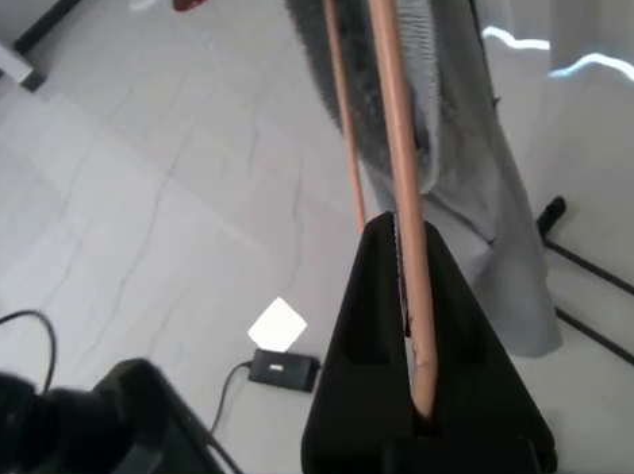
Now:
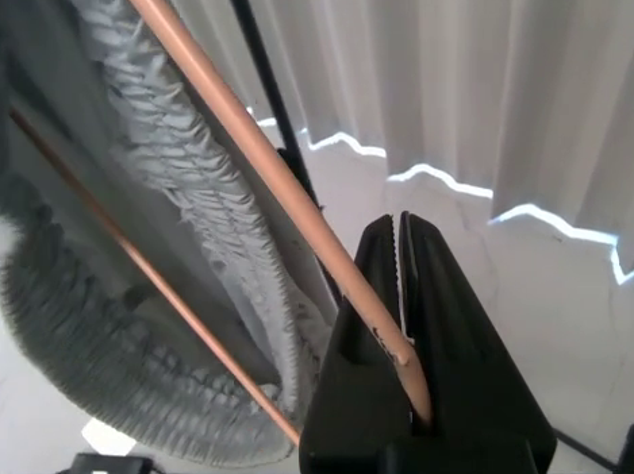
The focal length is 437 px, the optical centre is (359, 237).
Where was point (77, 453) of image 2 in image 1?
[255, 347]
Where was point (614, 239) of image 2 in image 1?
out of view
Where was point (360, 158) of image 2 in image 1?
[515, 53]
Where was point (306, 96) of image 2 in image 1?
out of view
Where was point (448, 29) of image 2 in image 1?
out of view
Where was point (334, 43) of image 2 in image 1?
out of view
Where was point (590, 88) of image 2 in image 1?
out of view
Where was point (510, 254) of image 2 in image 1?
out of view
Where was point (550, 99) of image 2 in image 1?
out of view
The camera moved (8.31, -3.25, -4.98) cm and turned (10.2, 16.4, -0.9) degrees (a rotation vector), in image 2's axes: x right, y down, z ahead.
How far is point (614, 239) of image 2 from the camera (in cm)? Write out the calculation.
Match in image 1: out of view, so can't triangulate
Estimated depth ≈ 129.3 cm
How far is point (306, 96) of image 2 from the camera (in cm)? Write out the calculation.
Match in image 1: out of view, so can't triangulate
Estimated depth ≈ 166.5 cm
